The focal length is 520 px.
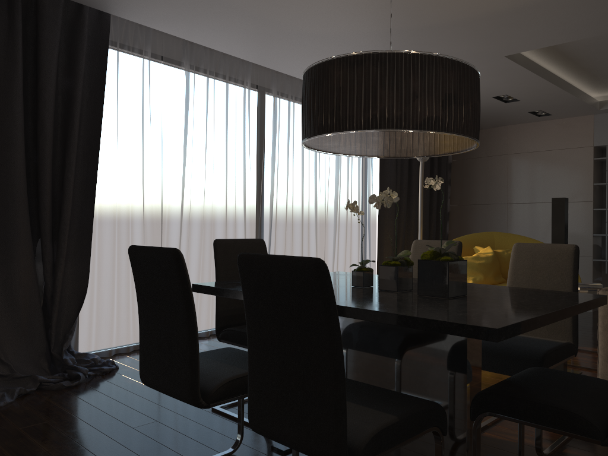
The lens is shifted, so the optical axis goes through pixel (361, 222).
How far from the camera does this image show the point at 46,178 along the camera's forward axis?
11.6ft

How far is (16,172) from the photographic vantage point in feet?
11.1

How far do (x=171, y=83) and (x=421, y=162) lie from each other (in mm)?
2452

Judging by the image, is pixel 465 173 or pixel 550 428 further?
pixel 465 173

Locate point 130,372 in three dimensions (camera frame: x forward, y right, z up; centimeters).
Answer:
(368, -162, -105)

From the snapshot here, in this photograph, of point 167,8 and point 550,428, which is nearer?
point 550,428

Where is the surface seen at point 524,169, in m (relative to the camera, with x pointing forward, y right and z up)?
(7.20, 2.25, 0.73)

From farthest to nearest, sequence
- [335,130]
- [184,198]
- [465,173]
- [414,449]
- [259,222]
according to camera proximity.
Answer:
[465,173], [259,222], [184,198], [414,449], [335,130]

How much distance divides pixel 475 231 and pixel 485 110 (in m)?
2.02

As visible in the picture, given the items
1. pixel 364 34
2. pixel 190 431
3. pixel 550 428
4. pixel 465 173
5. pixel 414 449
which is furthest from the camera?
pixel 465 173

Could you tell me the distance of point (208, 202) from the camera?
4.86 m

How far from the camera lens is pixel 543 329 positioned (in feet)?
9.16

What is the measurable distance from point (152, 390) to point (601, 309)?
9.58ft

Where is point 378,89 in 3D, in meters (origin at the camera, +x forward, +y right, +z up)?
(2.00, 0.07, 0.51)

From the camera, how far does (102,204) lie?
4.07m

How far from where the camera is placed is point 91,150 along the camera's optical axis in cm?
382

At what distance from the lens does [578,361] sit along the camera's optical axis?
412 centimetres

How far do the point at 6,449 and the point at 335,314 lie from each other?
2.06m

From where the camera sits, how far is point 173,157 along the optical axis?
15.1ft

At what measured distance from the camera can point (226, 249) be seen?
302 cm

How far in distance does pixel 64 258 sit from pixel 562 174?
5777mm

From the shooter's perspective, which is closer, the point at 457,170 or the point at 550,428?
the point at 550,428

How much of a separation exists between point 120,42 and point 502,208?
5250 millimetres
